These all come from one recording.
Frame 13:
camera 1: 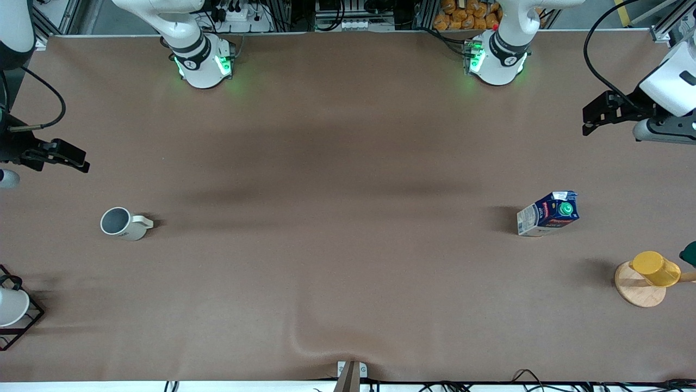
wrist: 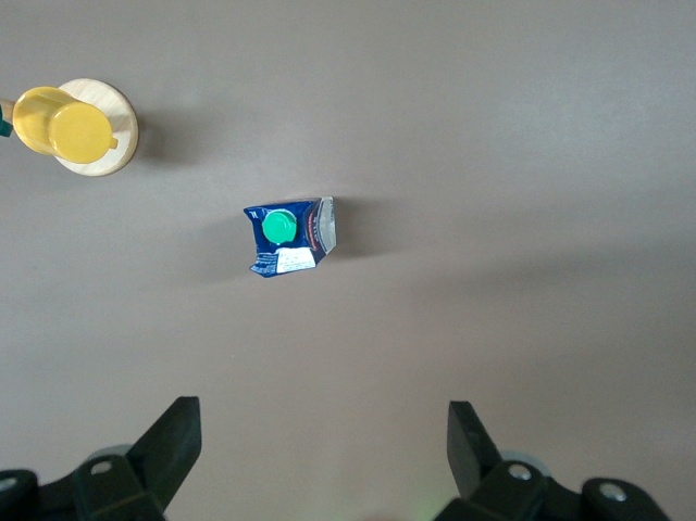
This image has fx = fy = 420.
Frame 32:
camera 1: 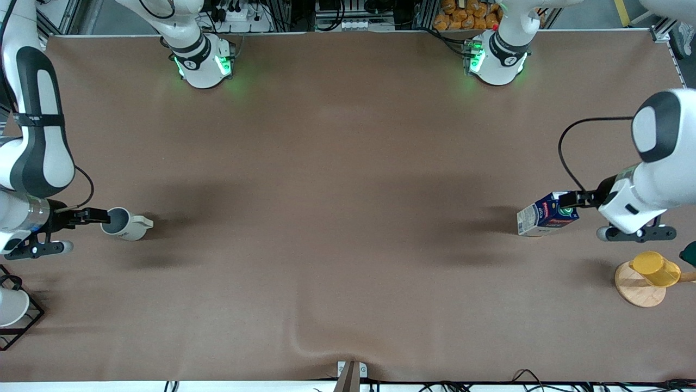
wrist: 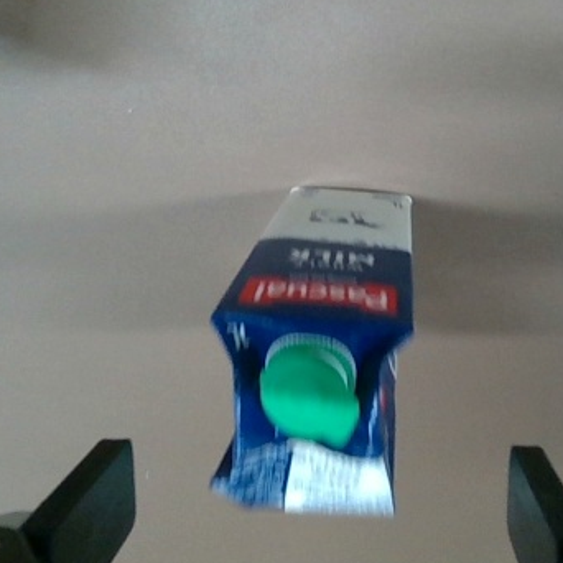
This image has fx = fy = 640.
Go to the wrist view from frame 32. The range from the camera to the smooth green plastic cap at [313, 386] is 21.0 centimetres.
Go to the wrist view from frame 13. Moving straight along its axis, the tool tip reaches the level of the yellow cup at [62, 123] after 28.6 centimetres.
